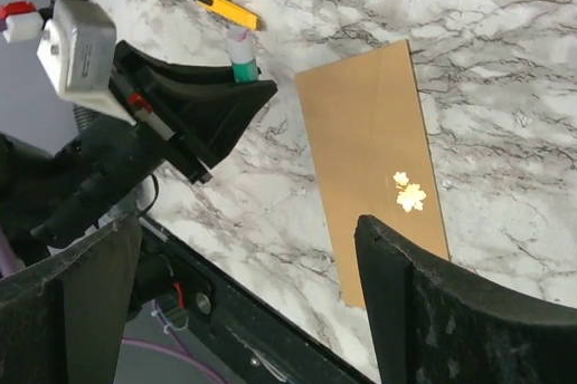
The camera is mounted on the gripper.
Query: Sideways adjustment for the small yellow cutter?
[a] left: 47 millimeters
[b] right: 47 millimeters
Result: a
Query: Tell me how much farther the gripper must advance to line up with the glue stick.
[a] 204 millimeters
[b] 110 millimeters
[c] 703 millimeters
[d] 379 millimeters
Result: a
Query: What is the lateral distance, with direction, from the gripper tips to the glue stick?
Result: Left: 11 millimeters
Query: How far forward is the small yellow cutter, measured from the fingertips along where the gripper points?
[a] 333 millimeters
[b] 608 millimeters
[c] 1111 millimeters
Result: a
